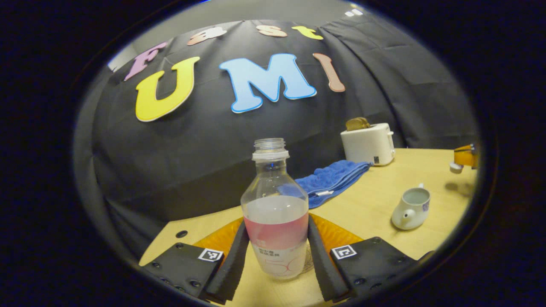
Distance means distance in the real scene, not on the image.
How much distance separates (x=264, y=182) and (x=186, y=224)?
57.4 cm

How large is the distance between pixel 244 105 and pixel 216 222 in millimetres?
515

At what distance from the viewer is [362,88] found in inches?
26.63

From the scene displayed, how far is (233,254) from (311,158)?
21.72 inches

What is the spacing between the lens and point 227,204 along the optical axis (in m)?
0.498

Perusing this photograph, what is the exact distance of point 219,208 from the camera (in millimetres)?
491

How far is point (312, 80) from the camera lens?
0.588m

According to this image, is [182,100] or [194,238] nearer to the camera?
[194,238]

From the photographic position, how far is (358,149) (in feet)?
1.731

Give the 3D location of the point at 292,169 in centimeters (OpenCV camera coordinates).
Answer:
(7.8, 6.3, 55.5)

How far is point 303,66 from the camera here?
576 millimetres

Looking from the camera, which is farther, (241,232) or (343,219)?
(343,219)

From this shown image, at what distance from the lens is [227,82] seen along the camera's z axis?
0.473 meters

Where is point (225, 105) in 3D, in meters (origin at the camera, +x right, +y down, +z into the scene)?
(-0.190, -0.219, 0.473)

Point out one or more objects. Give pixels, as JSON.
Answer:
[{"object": "clear water bottle", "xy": [275, 209]}]

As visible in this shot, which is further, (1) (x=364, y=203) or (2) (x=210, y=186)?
(2) (x=210, y=186)

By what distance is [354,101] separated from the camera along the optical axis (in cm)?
69.1

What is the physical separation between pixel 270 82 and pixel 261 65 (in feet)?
0.416
